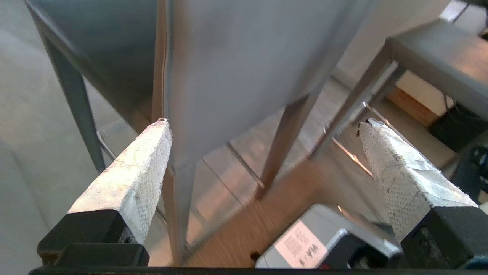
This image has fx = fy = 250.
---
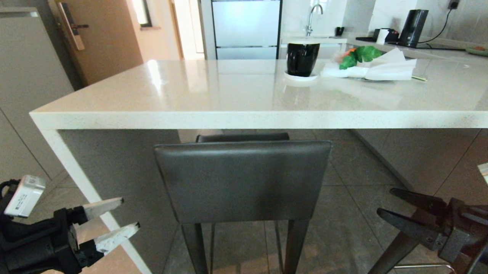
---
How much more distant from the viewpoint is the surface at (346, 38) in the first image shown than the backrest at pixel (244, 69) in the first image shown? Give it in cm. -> 15.5 cm.
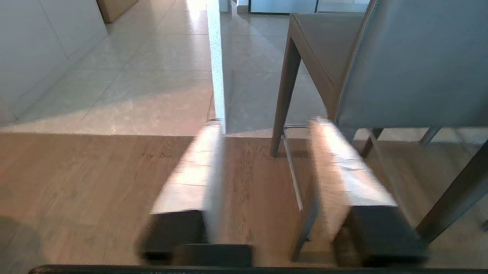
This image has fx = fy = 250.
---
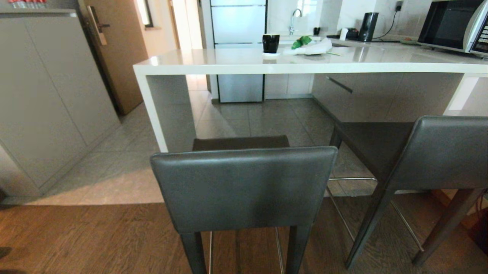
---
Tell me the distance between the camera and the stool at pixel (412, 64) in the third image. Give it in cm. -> 30.6 cm.
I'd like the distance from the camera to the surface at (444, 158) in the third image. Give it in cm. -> 104.3 cm.
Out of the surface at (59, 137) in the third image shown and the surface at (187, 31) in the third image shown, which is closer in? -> The surface at (59, 137) in the third image shown.
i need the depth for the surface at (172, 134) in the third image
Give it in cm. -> 111.5 cm.
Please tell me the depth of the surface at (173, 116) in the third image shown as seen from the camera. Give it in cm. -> 120.8 cm.
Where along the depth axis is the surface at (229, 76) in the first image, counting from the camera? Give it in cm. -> 24.5 cm.
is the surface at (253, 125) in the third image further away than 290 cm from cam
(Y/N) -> N.
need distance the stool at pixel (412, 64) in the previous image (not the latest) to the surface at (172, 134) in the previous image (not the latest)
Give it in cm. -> 96.9 cm.
